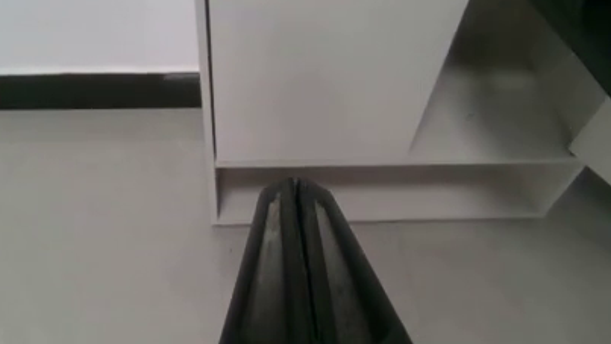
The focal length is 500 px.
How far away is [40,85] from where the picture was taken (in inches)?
26.28

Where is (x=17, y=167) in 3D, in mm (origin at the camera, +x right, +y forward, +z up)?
(-389, 628, 7)

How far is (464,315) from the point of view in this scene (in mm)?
584

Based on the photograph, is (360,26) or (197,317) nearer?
(360,26)

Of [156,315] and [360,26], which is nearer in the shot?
[360,26]

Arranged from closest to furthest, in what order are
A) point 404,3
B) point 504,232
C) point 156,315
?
1. point 404,3
2. point 156,315
3. point 504,232

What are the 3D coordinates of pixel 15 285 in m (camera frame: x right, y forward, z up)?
(-0.333, 0.524, -0.130)

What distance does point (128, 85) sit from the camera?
692 mm

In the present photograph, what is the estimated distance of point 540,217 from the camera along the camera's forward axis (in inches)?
26.46

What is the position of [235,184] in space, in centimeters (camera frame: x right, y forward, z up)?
(-9.2, 63.0, -1.6)

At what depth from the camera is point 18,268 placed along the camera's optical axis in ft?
1.76

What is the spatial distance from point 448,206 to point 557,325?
187 millimetres

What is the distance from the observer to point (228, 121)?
0.48 metres

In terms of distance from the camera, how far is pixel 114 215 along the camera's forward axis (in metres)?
0.60

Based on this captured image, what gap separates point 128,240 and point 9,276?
14.0cm

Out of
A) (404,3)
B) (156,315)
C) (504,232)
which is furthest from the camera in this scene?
(504,232)

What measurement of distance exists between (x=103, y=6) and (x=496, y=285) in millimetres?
597

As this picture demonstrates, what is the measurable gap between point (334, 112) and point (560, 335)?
1.226ft

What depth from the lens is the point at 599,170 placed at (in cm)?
56.4

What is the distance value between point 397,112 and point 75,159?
43.1 centimetres

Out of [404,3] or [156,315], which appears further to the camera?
[156,315]

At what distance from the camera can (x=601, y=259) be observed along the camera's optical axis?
2.169 feet

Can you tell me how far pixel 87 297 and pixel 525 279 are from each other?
52.8 centimetres
